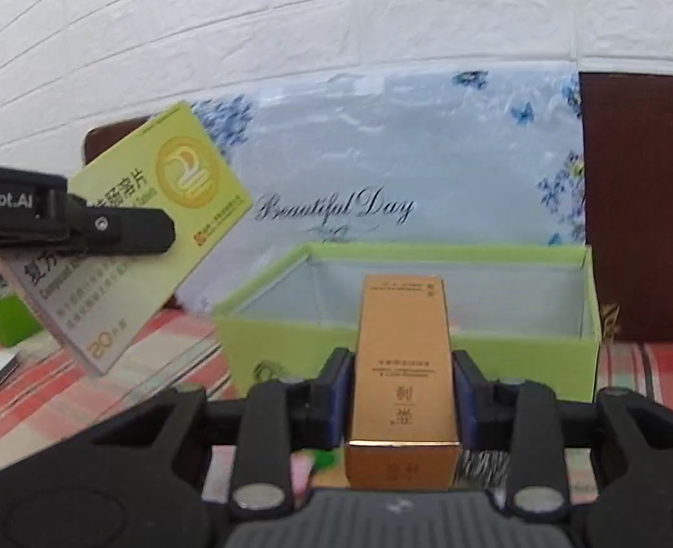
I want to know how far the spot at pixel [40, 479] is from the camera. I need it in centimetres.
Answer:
5.6 cm
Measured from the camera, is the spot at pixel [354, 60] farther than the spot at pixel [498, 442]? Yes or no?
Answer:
Yes
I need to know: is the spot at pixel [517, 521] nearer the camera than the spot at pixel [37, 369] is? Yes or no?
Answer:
Yes
